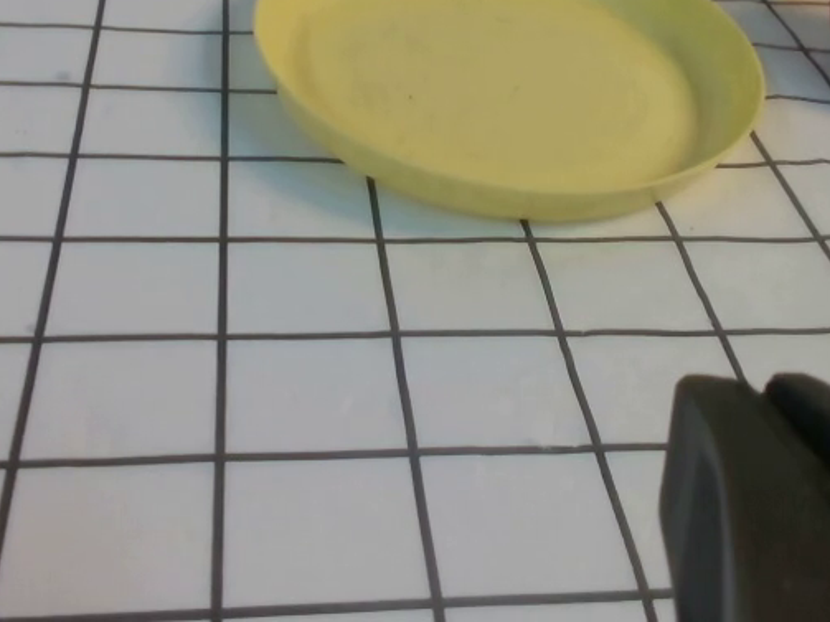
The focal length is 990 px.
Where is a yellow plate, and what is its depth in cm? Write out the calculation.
Position in the image: (512, 70)
Endpoints: (257, 23), (755, 117)
Size in the image = √((755 − 257)² + (117 − 23)²) = 507 px
Physical size ≈ 17.9 cm
Distance = focal length × physical size ÷ size in the image = 990 × 17.9 ÷ 507 = 35.0 cm
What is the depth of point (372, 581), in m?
0.225
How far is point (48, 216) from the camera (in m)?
0.304
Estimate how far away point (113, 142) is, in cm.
33.4
